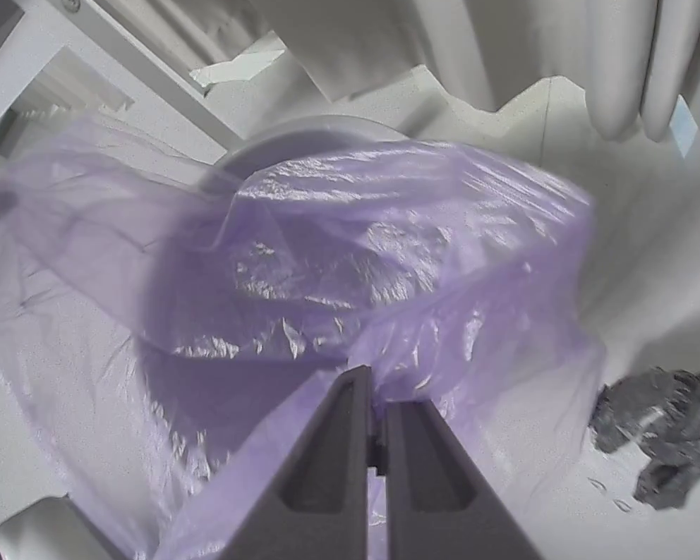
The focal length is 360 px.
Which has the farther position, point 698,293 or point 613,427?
point 698,293

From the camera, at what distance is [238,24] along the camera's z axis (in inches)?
23.08

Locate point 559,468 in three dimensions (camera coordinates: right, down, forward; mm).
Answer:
(183, 181, 297)

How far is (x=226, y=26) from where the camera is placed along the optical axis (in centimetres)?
58.3

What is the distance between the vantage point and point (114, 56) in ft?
0.671

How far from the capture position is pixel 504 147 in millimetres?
392

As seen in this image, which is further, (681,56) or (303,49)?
(303,49)

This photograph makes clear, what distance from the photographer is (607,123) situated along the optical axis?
291 mm

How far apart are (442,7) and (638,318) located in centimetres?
34.8

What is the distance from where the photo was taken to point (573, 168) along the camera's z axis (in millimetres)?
346

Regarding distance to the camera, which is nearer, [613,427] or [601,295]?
[613,427]

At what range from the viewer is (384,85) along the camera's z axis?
1.605 ft

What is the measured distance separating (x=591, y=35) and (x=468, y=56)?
0.123 m

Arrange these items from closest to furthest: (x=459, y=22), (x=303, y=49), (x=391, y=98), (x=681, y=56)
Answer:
(x=681, y=56), (x=459, y=22), (x=303, y=49), (x=391, y=98)

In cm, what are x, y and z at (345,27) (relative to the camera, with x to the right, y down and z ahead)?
(-0.9, -30.5, 37.5)

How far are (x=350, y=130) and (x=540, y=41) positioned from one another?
287mm

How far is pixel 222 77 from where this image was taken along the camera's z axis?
2.304 feet

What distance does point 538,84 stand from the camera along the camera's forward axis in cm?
37.8

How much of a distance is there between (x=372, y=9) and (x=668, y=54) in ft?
1.068

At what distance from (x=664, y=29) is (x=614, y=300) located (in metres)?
0.244

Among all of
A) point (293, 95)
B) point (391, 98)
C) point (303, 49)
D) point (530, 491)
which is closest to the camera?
point (530, 491)

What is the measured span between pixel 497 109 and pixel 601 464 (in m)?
0.368

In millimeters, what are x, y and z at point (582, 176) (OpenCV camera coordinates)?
(256, -102, 344)
